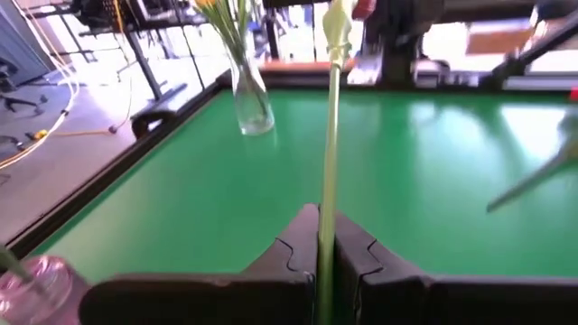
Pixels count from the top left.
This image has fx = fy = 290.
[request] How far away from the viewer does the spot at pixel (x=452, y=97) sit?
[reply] 0.458 meters
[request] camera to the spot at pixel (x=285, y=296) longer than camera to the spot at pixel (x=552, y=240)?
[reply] no
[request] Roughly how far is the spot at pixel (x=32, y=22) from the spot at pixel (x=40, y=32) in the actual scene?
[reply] 0.124 meters
